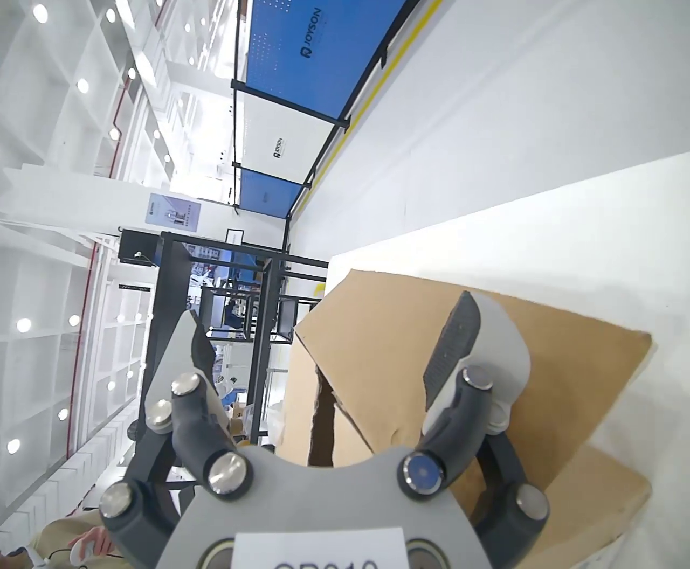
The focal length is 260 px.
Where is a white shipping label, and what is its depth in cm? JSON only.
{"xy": [363, 548], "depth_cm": 5.1}
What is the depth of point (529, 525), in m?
0.063
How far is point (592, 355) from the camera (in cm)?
12.4
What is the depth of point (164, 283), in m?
0.807
